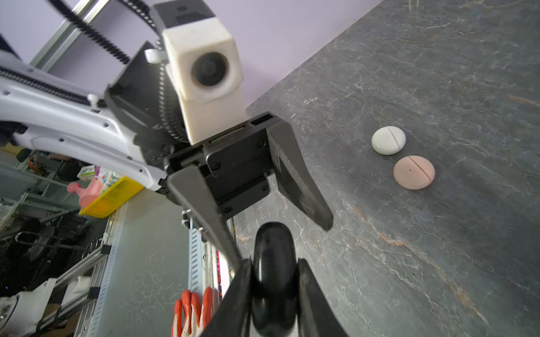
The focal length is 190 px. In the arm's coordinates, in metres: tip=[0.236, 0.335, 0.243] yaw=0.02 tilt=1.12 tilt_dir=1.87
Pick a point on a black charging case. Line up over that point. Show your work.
Black charging case: at (273, 253)
Where the gripper would land: (270, 270)
Error right in the image ≈ 0.010 m
Error up in the image ≈ 0.005 m
Image right, in the arm's axes = (cos(yaw), sin(yaw)) = (cos(0.02), sin(0.02)) = (1.000, 0.020)
Image up, in the arm's axes = (-sin(yaw), cos(yaw)) = (-0.020, 1.000)
Move = error right * image right + error up * image up = 0.010 * (1.000, 0.020) + 0.005 * (-0.020, 1.000) = (0.010, 0.005) m
Goal = tip + move = (0.236, 0.335) + (0.010, 0.005) = (0.246, 0.340) m
Length of the move = sqrt(0.010^2 + 0.005^2) = 0.011 m
Already lined up (within 0.02 m)? 0.011 < 0.02, so yes
